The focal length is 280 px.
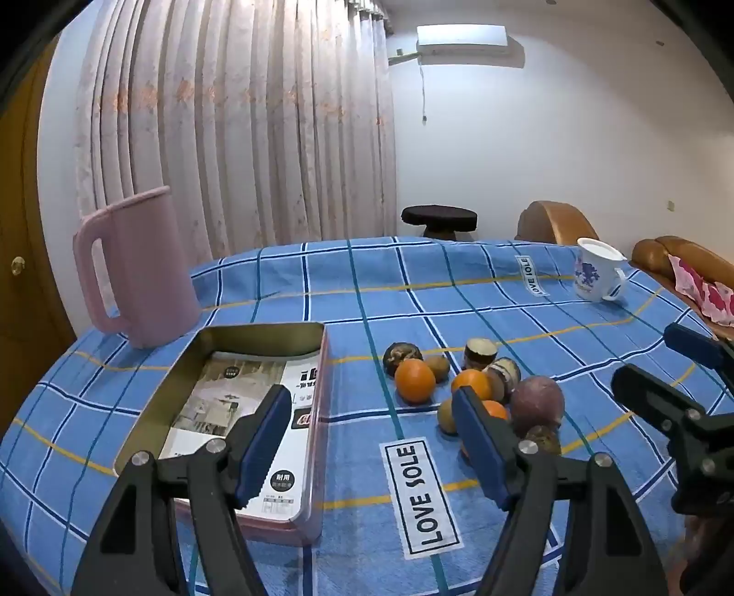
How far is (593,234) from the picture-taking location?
104.5cm

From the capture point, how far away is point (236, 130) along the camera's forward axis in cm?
93.2

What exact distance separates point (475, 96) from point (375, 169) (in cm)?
120.6

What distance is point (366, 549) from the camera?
129mm

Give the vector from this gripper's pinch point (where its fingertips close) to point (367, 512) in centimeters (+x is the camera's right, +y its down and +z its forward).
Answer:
(-0.1, 9.4, 2.2)

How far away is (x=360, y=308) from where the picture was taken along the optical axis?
39.1cm

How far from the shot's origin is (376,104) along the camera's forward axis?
184.8 cm

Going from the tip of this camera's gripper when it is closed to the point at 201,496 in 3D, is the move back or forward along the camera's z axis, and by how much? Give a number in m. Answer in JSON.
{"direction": "back", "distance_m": 0.080}

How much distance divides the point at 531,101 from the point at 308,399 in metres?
2.822

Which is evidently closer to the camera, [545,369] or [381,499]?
[381,499]

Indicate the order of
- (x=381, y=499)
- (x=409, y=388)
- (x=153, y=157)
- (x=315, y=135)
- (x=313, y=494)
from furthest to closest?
1. (x=315, y=135)
2. (x=153, y=157)
3. (x=409, y=388)
4. (x=381, y=499)
5. (x=313, y=494)

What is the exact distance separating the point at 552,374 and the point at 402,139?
2630 mm

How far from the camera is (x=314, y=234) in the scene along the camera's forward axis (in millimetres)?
1583

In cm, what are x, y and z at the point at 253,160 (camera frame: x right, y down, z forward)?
(-52.4, -69.9, 105.2)

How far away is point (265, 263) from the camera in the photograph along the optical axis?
17.26 inches

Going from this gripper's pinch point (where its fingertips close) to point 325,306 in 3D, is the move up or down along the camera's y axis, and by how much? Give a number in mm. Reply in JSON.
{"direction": "up", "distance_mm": 48}

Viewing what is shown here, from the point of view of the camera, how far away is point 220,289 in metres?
0.431

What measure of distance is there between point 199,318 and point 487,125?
104.46 inches

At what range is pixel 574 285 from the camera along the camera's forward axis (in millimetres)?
429

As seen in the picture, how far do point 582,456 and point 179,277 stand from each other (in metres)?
0.509

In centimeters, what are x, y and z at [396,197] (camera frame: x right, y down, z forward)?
(24.8, -113.0, 251.4)

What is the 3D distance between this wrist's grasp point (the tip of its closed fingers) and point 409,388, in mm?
108

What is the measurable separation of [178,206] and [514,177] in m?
2.544

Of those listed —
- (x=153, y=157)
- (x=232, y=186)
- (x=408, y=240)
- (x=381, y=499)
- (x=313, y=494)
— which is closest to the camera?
(x=313, y=494)

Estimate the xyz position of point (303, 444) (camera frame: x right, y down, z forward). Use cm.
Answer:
(-5.2, 10.1, 20.1)

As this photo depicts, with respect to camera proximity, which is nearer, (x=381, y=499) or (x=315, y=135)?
(x=381, y=499)

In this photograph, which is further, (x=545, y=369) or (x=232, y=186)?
(x=232, y=186)
